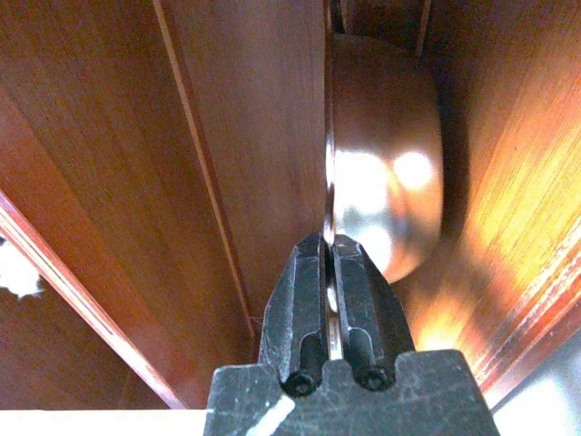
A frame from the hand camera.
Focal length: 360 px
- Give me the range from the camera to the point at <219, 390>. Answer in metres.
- About 0.065 m from the camera.
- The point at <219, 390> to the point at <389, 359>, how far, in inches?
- Roughly 1.3 in.
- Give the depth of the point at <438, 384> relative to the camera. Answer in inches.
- The point at <438, 384> sits about 2.4 in away.
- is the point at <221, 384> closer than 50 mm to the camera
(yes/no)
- No
